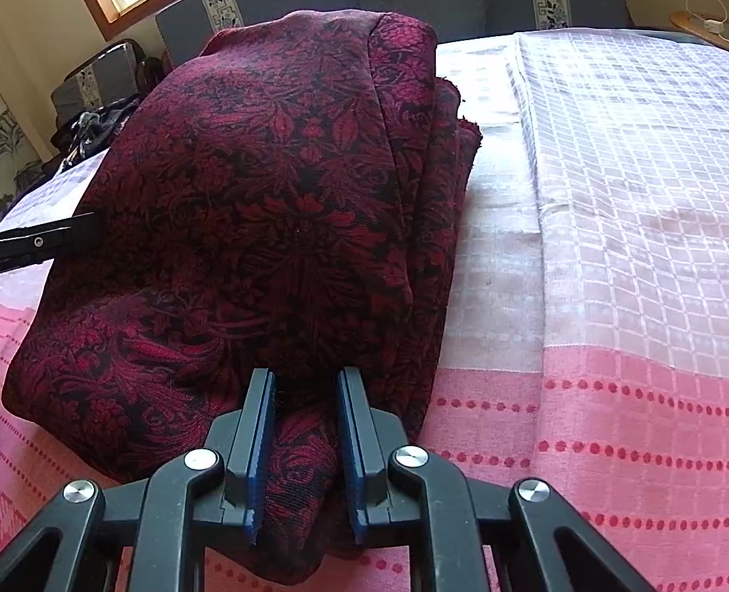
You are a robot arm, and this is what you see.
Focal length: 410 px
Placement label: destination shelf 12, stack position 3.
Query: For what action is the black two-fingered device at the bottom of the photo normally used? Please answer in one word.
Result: Gripping
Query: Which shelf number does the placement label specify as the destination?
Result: The placement label specifies shelf 12.
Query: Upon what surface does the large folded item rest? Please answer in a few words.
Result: A pink and white patterned cloth
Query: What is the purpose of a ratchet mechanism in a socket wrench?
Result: It allows a fastener to be turned in one direction while the handle swings back freely without removing the tool.
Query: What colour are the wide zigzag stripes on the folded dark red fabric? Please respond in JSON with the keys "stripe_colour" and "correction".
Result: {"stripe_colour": null, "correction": "The dark red fabric has no zigzag stripes; it bears a floral and leaf pattern."}
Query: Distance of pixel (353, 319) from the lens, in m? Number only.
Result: 0.126
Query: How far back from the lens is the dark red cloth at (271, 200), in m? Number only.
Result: 0.132
